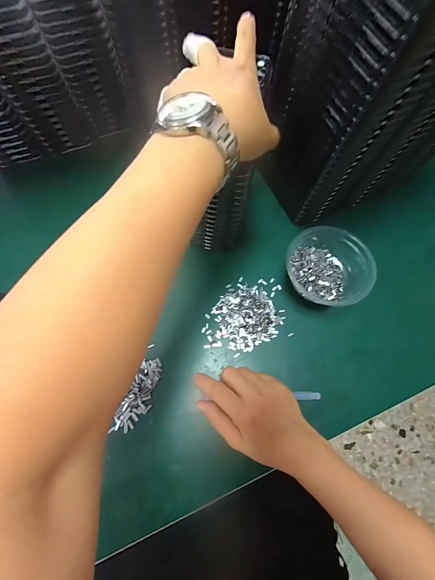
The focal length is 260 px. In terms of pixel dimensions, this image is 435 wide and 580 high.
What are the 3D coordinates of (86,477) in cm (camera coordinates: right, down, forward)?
(-6.1, 8.8, 12.0)

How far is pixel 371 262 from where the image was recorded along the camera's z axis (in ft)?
1.10

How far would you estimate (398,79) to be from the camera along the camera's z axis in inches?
8.70

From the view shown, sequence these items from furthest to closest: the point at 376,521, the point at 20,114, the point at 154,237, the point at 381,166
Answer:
the point at 20,114, the point at 381,166, the point at 376,521, the point at 154,237

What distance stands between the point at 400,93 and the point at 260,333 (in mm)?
275

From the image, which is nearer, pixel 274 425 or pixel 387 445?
pixel 274 425

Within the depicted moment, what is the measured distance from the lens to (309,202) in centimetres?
37.5

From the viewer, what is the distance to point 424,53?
0.20 meters

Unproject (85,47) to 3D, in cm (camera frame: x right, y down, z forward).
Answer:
(-18.2, -33.5, 38.2)

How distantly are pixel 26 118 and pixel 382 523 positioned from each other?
0.69 metres

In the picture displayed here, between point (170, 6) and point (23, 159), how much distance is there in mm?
322

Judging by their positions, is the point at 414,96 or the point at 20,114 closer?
the point at 414,96

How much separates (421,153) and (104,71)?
469 mm

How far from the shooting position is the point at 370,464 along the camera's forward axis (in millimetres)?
969

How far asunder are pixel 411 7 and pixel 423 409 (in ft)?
4.32

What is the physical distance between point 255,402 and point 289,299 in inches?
6.25

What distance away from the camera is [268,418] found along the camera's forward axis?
0.880ft

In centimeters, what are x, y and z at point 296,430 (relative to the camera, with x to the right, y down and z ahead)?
(8.6, 15.4, 27.8)

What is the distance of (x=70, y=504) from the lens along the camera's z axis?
0.11 m

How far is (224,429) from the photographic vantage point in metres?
0.28

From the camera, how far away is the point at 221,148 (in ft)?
0.51

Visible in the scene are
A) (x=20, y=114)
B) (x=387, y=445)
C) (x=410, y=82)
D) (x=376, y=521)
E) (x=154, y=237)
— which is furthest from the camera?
(x=387, y=445)
